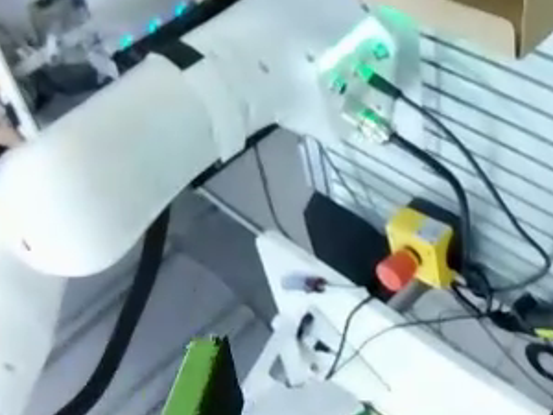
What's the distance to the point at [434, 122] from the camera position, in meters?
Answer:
0.640
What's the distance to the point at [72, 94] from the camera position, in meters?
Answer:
2.373
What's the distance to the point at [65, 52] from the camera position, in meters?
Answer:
2.134
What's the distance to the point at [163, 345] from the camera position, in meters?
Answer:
3.534
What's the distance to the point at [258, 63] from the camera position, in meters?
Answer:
0.575
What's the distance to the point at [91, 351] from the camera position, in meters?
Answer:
3.630
